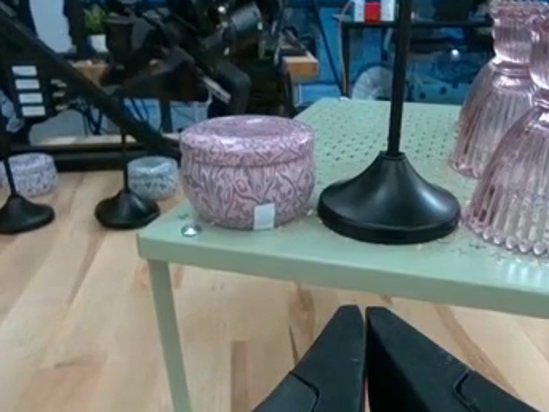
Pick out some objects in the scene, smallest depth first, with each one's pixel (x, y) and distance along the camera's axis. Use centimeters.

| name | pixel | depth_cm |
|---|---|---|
| pink patterned round container | [240, 172] | 21.9 |
| black metal stand | [124, 210] | 56.5 |

